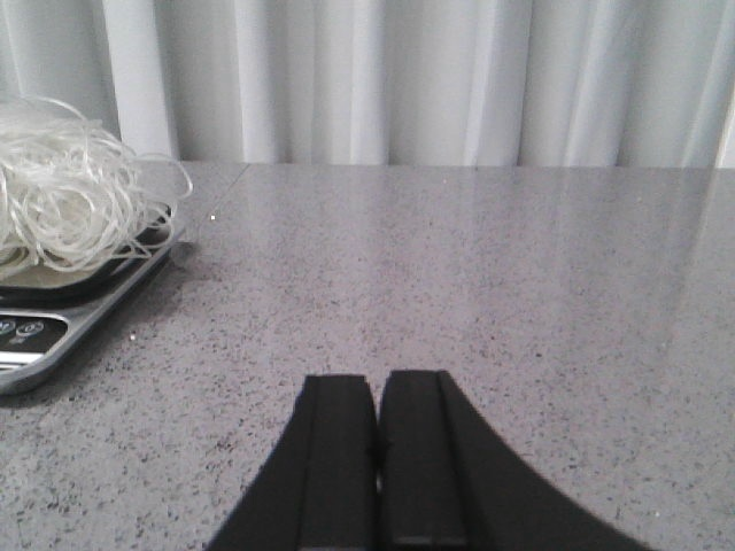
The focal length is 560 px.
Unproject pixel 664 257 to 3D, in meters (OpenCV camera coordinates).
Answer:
(0.228, -0.003, 0.433)

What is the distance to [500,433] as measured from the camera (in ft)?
0.816

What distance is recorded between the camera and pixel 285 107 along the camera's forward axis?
0.678 m

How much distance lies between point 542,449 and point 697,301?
196 millimetres

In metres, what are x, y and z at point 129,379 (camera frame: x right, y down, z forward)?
(-0.117, 0.058, 0.284)

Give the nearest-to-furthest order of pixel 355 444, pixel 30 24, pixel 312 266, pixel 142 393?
pixel 355 444 → pixel 142 393 → pixel 312 266 → pixel 30 24

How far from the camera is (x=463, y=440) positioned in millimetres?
83

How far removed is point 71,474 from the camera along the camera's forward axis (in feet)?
0.740

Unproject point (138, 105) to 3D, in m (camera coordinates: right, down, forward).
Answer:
(-0.264, -0.184, 0.668)

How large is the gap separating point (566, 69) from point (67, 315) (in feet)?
1.927

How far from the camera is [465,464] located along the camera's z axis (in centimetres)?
7.7

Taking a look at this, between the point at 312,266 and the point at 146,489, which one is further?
the point at 312,266

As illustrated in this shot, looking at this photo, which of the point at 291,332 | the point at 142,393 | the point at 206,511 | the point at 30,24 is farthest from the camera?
the point at 30,24

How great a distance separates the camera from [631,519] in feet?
0.682

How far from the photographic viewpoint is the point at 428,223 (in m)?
0.498

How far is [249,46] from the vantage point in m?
0.636

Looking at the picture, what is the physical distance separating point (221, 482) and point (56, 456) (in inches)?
2.82

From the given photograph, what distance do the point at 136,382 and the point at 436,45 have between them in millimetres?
530

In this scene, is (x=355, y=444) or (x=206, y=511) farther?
(x=206, y=511)

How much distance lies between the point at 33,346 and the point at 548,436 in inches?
9.49

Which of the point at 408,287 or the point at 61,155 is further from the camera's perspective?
the point at 408,287

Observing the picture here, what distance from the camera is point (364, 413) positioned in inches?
3.66

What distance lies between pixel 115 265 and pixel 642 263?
36.4 cm
